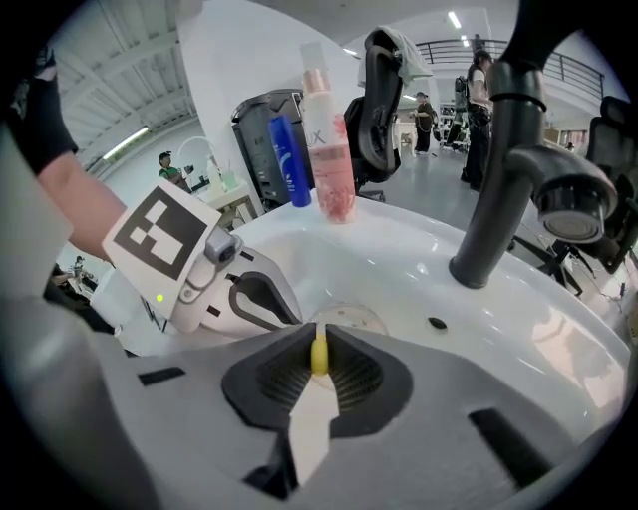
[request] depth check: point x=235, y=169 vs point x=339, y=249, which is farther
[reply] Point x=235, y=169
[request] what depth is point x=332, y=174 at
In centimeters, please. Roughly is fine.
[reply] 19 centimetres
[request] What distance is point x=188, y=238 from the camera at (centimeters)? Roughly is fine.
[reply] 9 centimetres
